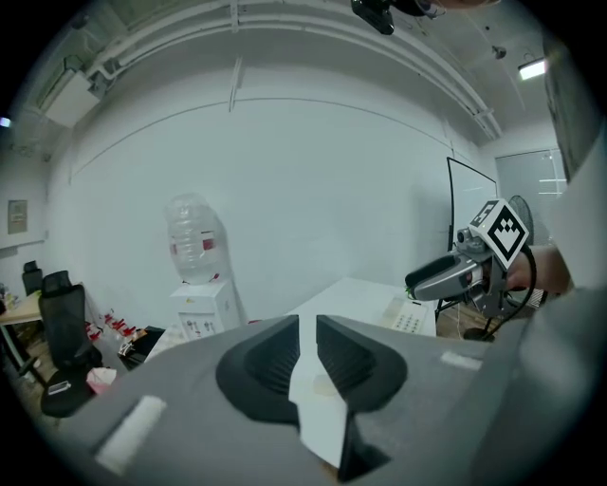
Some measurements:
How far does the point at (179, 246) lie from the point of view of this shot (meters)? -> The point at (179, 246) sits about 0.60 m away.
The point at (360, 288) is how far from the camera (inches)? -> I'd estimate 33 in.
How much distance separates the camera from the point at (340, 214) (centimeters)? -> Estimated at 98 cm.
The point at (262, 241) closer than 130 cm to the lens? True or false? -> true
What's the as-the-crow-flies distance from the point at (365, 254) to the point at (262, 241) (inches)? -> Looks like 30 in.
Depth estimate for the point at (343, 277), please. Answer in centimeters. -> Estimated at 103 cm.
